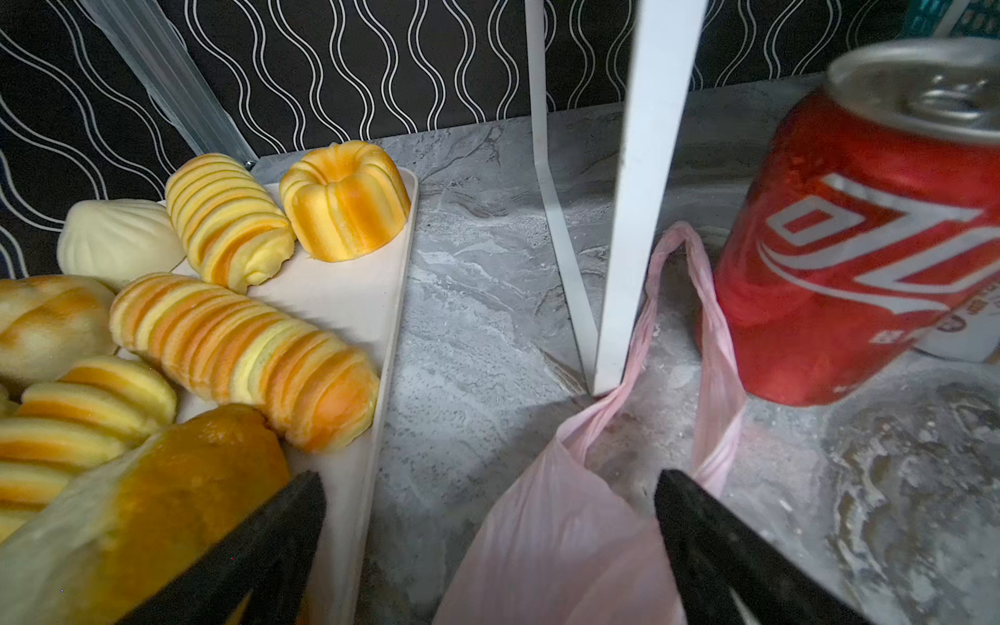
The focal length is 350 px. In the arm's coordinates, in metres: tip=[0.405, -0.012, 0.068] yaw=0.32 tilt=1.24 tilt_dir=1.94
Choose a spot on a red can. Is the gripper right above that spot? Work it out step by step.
Red can: at (862, 244)
Going straight down, the gripper lands at: (505, 535)
Error right in the image ≈ 0.106 m
Error up in the image ≈ 0.045 m
Image right, in the arm's axes = (cos(yaw), sin(yaw)) = (cos(0.32), sin(0.32)) = (0.949, 0.315)
Image up, in the arm's axes = (-sin(yaw), cos(yaw)) = (-0.315, 0.949)
Move = error right * image right + error up * image up = 0.106 * (0.949, 0.315) + 0.045 * (-0.315, 0.949) = (0.086, 0.076) m
New position = tip + move = (0.405, -0.012) + (0.086, 0.076) = (0.491, 0.064) m
Length of the move = sqrt(0.086^2 + 0.076^2) = 0.115 m
Lined up (within 0.02 m)? 0.115 >= 0.02, so no
